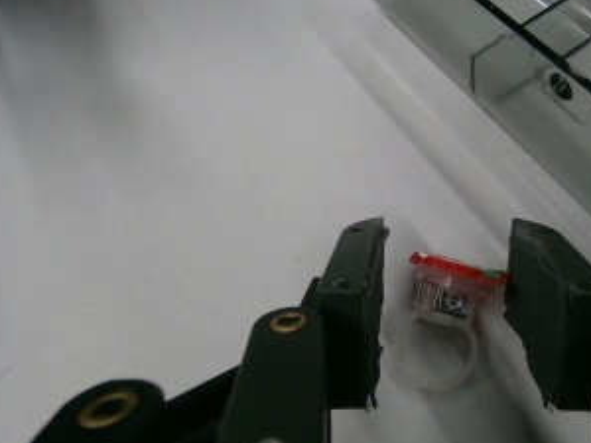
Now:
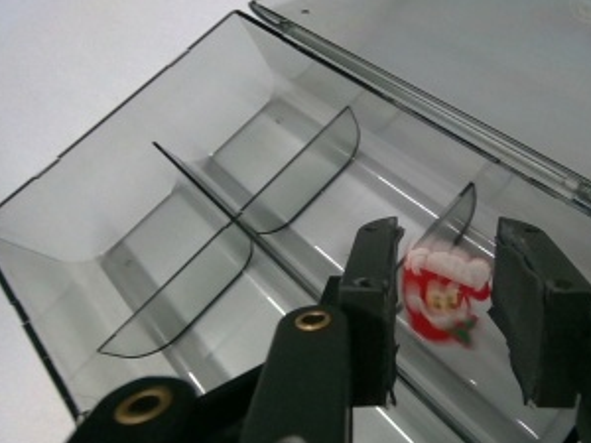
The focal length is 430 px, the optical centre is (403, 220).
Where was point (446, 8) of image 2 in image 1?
out of view
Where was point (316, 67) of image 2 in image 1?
out of view
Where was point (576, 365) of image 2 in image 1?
on the gripper
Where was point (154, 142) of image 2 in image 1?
out of view
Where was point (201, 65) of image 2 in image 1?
out of view
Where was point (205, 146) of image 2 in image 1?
out of view
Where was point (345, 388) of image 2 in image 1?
on the gripper
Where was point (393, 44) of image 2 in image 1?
out of view
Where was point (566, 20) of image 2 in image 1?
out of view
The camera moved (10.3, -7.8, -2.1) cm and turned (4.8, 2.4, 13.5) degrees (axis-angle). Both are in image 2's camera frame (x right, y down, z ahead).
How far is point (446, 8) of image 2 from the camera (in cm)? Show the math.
In image 1: out of view, so can't triangulate
Estimated depth ≈ 21.2 cm
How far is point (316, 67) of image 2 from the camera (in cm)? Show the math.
In image 1: out of view, so can't triangulate
Estimated depth ≈ 15.7 cm
